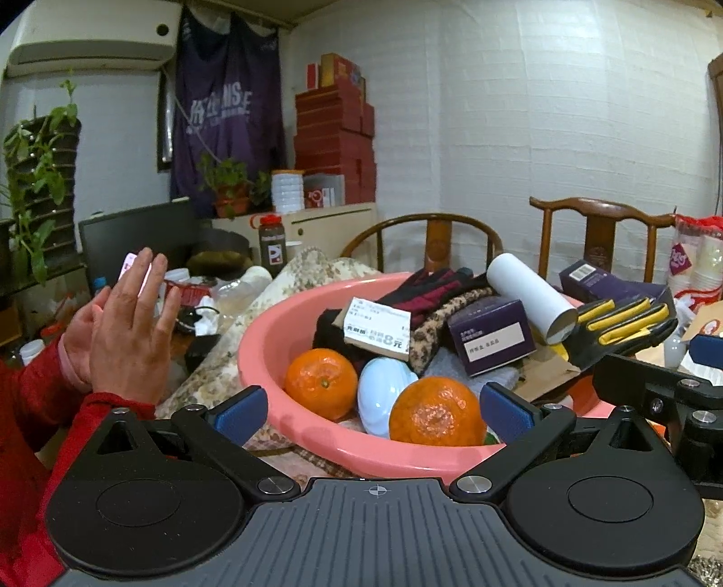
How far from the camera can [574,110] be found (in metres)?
1.040

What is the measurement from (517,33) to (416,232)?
109.7 centimetres

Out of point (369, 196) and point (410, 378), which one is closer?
point (410, 378)

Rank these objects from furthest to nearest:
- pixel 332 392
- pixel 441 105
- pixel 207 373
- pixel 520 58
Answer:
pixel 441 105
pixel 520 58
pixel 207 373
pixel 332 392

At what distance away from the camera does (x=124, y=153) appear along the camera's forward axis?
1065 mm

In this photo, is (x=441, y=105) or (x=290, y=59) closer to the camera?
(x=441, y=105)

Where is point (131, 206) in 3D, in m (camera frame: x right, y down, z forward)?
(-1.075, -0.438, 1.162)

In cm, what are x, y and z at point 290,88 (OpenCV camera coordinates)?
(-48.3, -124.4, 159.9)

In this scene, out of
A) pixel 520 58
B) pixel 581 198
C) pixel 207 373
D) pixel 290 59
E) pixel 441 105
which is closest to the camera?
pixel 207 373

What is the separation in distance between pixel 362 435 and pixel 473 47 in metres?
1.646

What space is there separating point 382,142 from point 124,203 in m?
1.262

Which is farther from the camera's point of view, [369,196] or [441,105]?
[369,196]

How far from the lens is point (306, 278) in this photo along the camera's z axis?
1.967 ft

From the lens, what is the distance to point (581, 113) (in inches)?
40.46

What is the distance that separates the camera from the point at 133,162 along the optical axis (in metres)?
1.120

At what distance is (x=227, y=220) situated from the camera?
1.210 metres

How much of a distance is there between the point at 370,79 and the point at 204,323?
1.526 m

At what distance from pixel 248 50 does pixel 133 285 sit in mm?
1717

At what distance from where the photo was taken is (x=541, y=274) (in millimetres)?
1015

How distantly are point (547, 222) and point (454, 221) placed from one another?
1.719 ft

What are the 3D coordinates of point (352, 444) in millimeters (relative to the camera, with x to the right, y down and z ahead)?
(-11, 69, 158)

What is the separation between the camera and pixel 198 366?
382 millimetres

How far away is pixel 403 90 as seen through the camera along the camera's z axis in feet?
4.606
